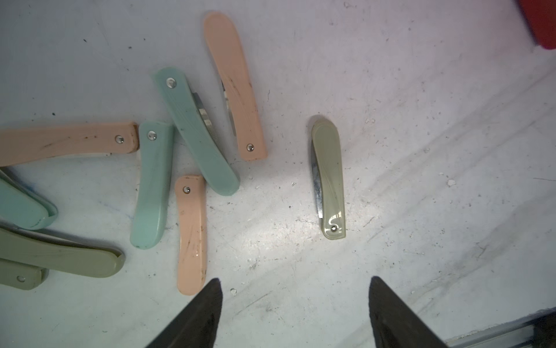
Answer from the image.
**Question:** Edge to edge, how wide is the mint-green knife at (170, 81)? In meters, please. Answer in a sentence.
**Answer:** I'd say 0.02 metres.

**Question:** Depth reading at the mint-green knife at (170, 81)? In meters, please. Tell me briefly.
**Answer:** Depth: 0.14 metres.

